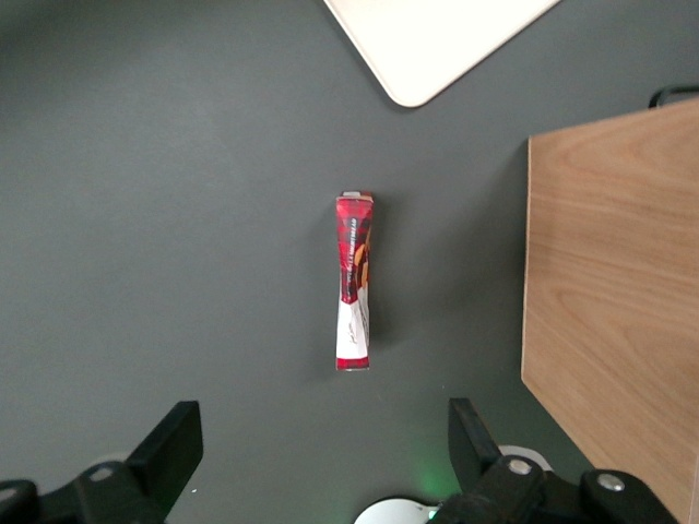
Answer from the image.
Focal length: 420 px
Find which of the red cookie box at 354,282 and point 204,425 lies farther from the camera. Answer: point 204,425
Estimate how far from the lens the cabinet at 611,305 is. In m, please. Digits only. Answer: 0.401
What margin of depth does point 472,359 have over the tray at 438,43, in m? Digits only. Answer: 0.104
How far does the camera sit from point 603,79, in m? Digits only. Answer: 0.543
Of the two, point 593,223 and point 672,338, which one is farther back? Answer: point 593,223
